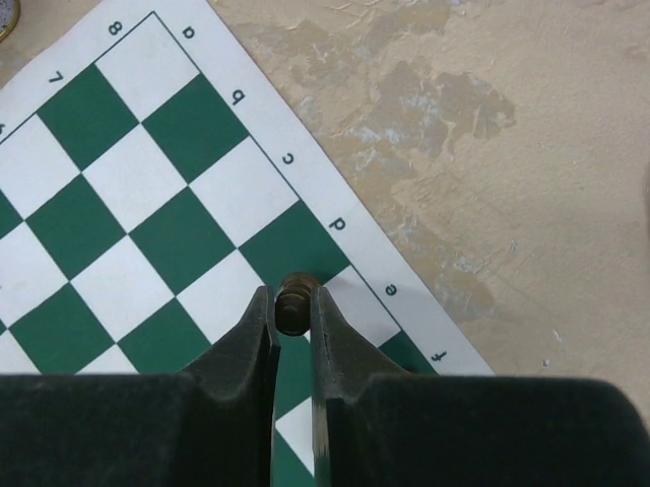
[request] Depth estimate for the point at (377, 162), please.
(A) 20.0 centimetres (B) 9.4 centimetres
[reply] A
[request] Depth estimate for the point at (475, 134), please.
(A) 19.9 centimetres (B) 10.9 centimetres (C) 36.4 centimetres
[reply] A
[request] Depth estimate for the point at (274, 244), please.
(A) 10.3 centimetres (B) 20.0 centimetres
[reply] B
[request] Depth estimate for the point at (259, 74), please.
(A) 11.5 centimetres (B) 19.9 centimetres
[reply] B
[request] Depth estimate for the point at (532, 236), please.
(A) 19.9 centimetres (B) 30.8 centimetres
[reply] A
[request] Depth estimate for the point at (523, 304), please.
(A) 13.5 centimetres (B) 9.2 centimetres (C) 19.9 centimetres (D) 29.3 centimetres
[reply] C
